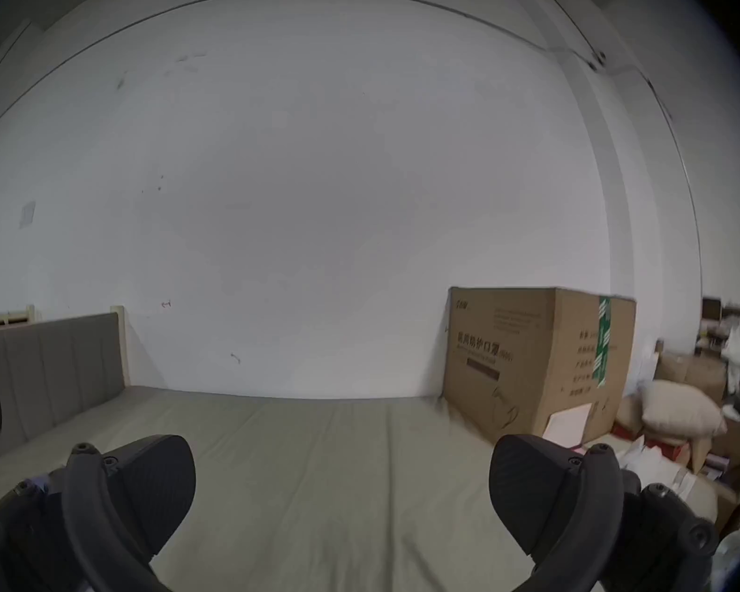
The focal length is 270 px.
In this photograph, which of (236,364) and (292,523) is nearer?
(292,523)

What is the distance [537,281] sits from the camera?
1282 mm

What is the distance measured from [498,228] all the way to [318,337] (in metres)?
1.005

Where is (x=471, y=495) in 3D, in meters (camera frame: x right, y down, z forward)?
(0.250, 0.452, 0.476)

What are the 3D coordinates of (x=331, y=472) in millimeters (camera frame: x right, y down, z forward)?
(-85, 436, 560)

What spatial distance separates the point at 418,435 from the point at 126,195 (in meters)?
1.623

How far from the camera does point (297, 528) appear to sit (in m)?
0.356

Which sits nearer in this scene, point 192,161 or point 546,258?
point 192,161

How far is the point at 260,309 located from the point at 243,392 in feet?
1.210

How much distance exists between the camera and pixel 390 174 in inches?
43.58

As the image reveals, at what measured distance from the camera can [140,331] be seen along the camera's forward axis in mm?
891

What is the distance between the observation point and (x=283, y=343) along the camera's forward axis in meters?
1.032

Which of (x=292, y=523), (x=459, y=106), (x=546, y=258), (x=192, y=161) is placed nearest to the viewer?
(x=292, y=523)

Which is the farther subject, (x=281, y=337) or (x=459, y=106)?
(x=459, y=106)

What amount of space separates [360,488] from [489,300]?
0.714 metres

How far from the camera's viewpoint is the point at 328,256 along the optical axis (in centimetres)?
106.5

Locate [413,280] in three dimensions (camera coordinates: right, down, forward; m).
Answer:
(0.187, -0.067, 1.139)

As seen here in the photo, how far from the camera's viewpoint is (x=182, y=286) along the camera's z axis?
3.081 feet

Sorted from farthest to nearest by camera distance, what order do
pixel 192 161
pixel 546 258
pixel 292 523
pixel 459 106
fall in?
pixel 546 258, pixel 459 106, pixel 192 161, pixel 292 523

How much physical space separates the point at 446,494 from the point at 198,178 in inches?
56.14

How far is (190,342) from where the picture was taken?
3.110 feet

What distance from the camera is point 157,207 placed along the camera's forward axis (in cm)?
90.0

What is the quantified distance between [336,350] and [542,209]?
135.7cm
